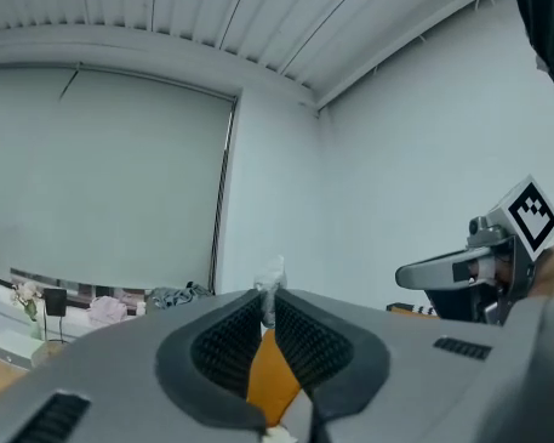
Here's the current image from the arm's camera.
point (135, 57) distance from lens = 3.2 ft.
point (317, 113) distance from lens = 6.6 ft.
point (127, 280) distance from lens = 3.7 ft.
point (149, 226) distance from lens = 4.1 ft.
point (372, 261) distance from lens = 4.7 ft.
